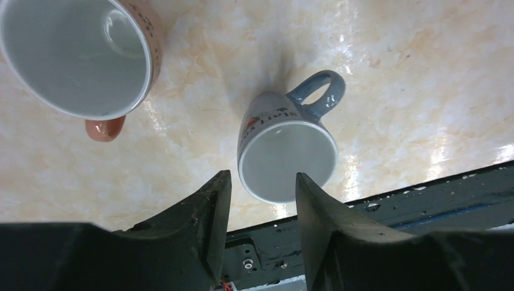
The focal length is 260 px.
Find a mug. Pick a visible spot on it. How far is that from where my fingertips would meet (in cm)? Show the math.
Where the fingertips would meet: pixel (261, 179), depth ≈ 14.9 cm
Mug: pixel (286, 147), depth ≈ 23.4 cm
Forward = object depth - fingertip depth = 23.4 - 14.9 = 8.5 cm
Right of the fingertips ≈ 2.2 cm
Down from the fingertips ≈ -1.8 cm
Total distance = √(forward² + right² + down²) = √(8.5² + 2.2² + (-1.8)²) = 9.0 cm
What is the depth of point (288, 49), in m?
0.223
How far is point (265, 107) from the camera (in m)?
0.189
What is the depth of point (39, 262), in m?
0.031
